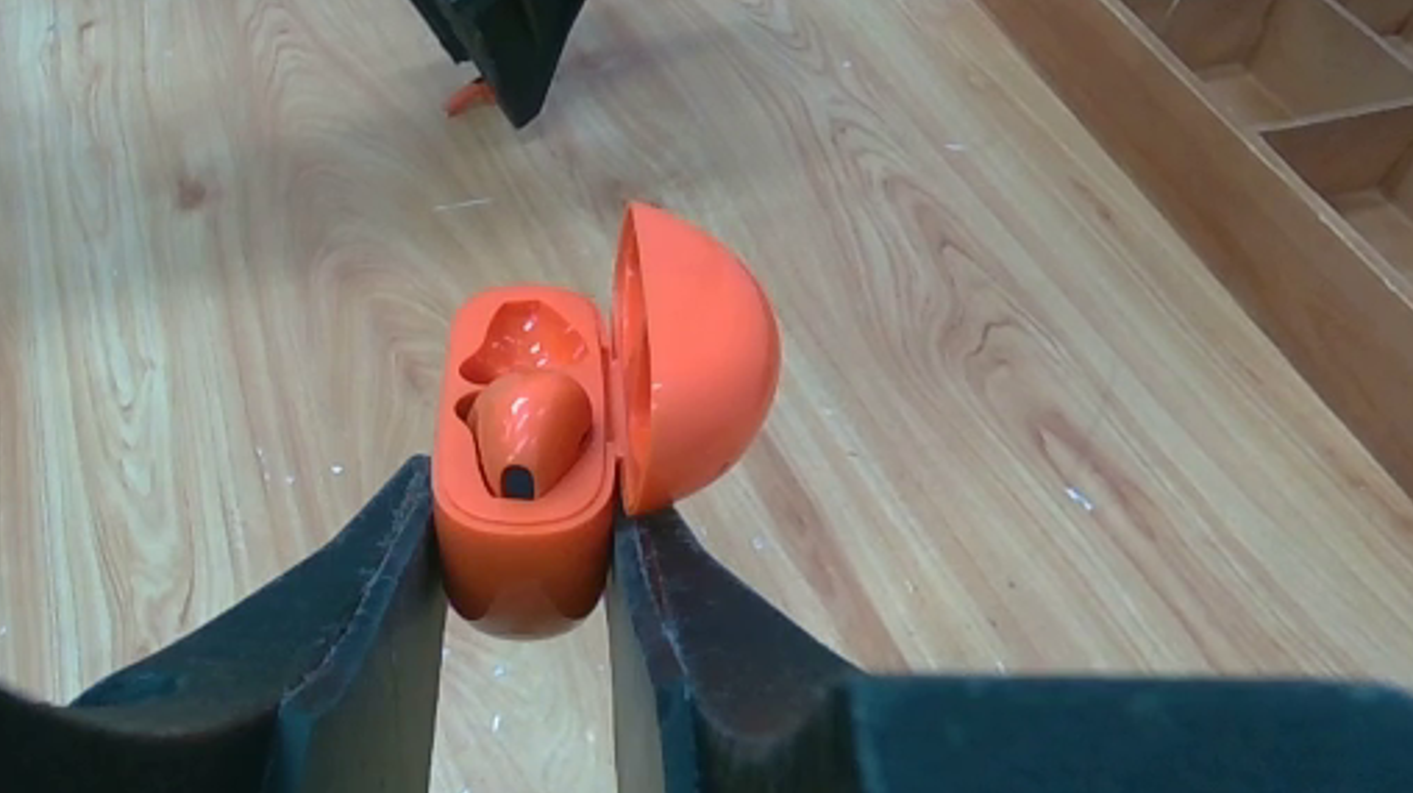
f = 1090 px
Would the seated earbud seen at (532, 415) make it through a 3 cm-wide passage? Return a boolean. True
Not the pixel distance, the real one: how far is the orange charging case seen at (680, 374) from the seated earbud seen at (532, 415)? They're about 1.7 cm apart.
